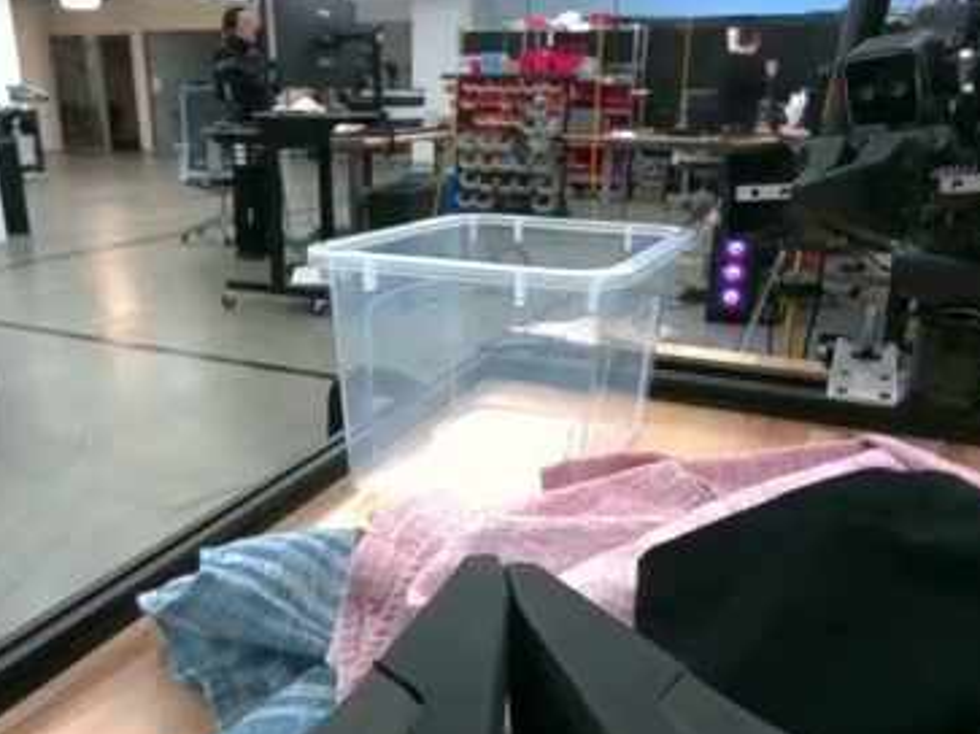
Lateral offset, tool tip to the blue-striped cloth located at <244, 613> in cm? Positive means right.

-8.5

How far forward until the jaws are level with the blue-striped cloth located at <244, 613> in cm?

21.8

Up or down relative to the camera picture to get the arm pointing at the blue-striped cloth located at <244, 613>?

down

